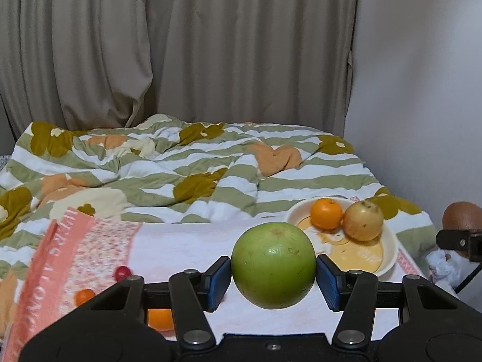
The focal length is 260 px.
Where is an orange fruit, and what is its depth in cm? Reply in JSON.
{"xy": [325, 212], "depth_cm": 44.7}
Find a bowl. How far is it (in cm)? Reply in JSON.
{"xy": [298, 211], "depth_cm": 46.8}
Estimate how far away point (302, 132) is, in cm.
133.2
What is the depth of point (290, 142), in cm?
117.3
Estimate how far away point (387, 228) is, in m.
0.445
